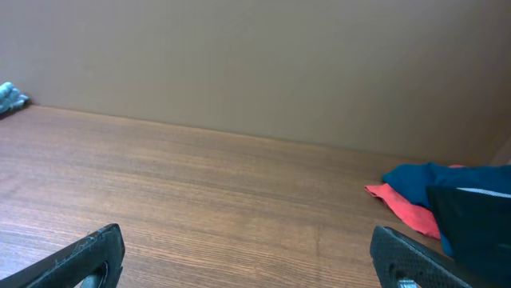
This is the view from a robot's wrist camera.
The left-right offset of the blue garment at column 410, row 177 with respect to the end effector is 27 cm right.
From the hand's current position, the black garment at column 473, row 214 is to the right.
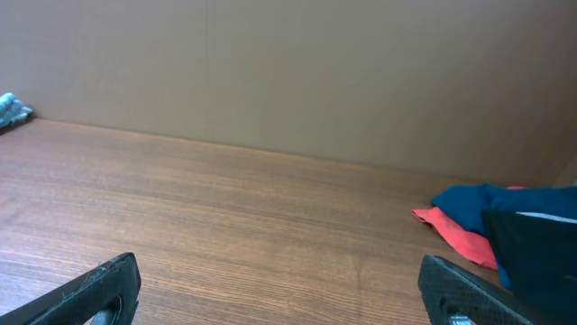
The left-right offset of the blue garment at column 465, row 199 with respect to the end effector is 27 cm right.
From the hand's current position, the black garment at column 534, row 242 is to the right.
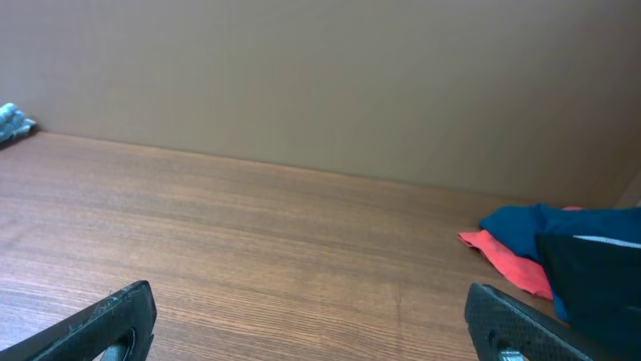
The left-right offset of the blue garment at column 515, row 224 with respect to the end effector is 27 cm right.
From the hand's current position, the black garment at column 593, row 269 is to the right.
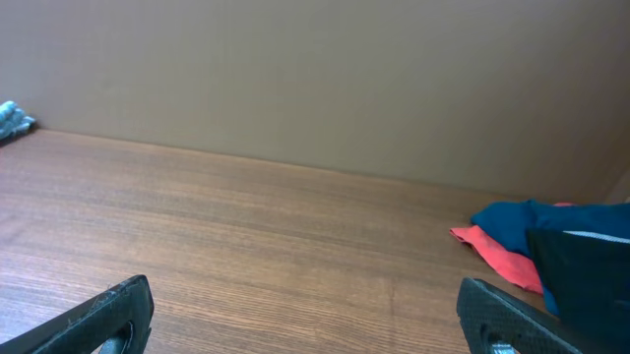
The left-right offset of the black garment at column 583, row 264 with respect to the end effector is 30 cm right.
